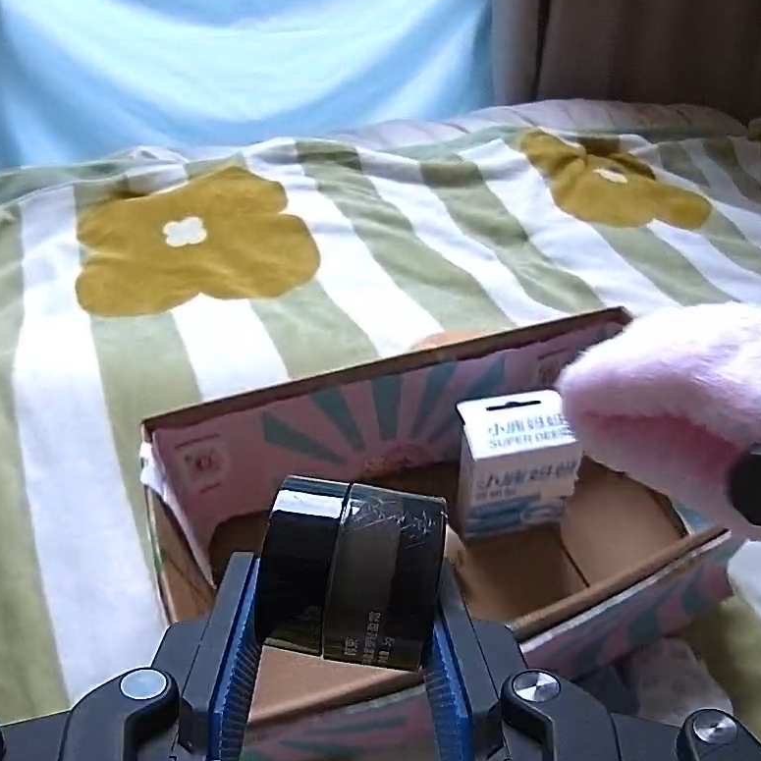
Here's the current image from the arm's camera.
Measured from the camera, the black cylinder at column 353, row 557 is 102 mm away.
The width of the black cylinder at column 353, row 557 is 31 mm.
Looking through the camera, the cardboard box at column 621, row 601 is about 248 mm away.
